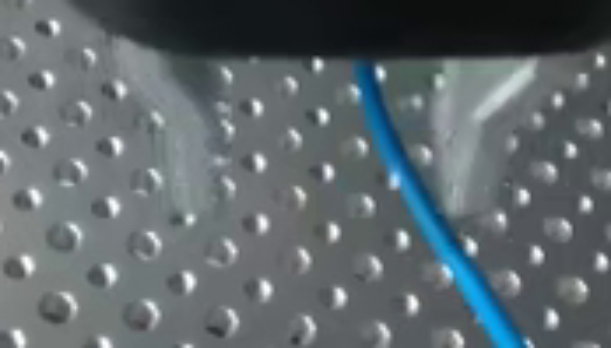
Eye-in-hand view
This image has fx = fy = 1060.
The camera's distance to the spot at pixel column 419, row 339 comes out to 27.8 cm.
Of the spot at pixel column 588, row 121 and the spot at pixel column 82, row 258, the more remote from the camera is the spot at pixel column 588, row 121.
Relative to the camera, the spot at pixel column 402, row 332 sits at a depth of 27.7 cm.
From the viewpoint of this photo, the spot at pixel column 342, row 247 is 28.7 cm away.
A straight line from the spot at pixel column 82, row 258 to the spot at pixel column 170, row 307 would be 2.5 cm long.
Of the spot at pixel column 170, row 307 and the spot at pixel column 359, row 117, the camera is farther from the spot at pixel column 359, row 117.
The spot at pixel column 342, row 247 and the spot at pixel column 359, row 117 are 4.7 cm apart.
